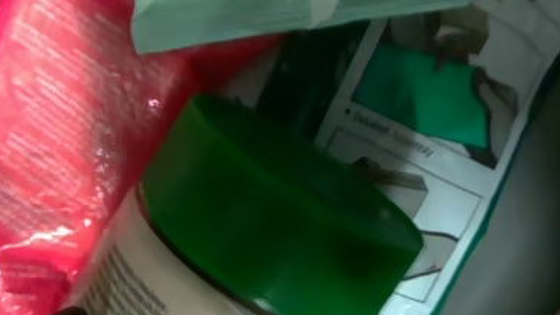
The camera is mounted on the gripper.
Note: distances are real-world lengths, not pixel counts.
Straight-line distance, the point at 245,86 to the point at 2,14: 6.1cm.
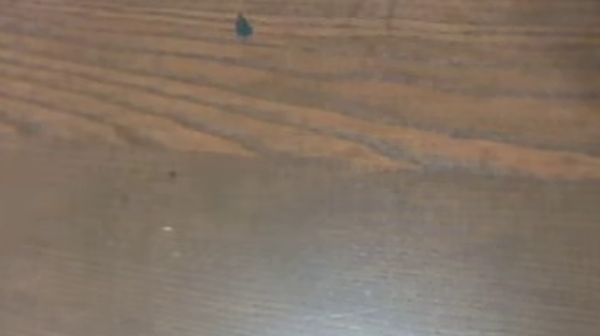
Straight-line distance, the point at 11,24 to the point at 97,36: 7.3cm.
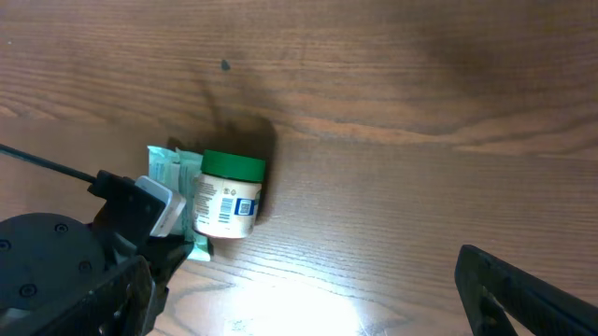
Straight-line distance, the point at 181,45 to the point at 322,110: 20.3cm.
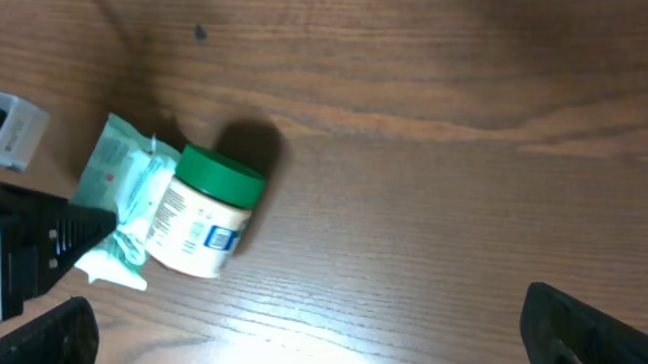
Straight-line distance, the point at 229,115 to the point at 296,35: 8.6cm.
